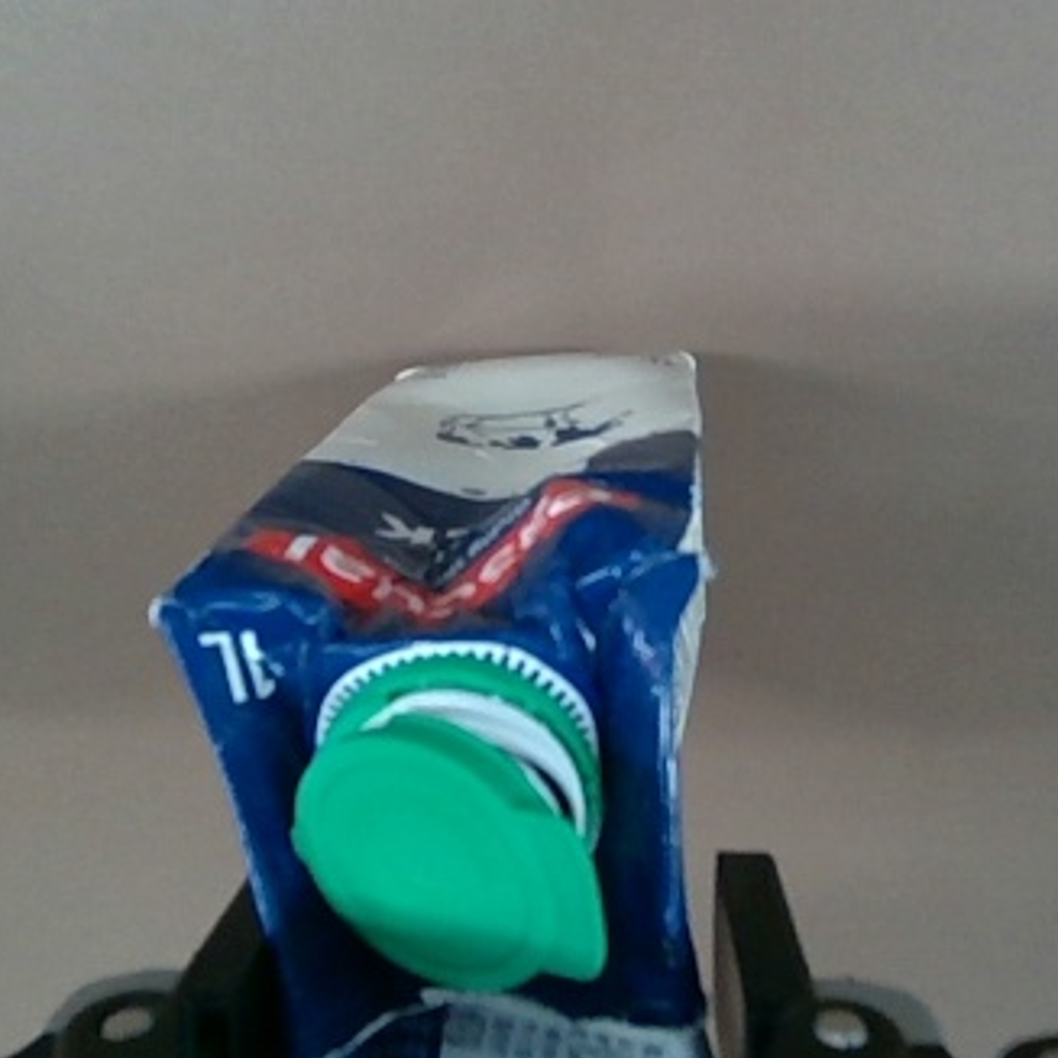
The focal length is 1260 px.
**Do you know how wide the green cap @ (431, 846) is? [centimetres] Reply in plain English.**
In reality, the green cap @ (431, 846) is 3.6 cm wide.

**I want to know how far the green cap @ (431, 846) is from the camera. [centimetres] Reply in plain English.**
From the viewpoint of this photo, the green cap @ (431, 846) is 12.7 cm away.

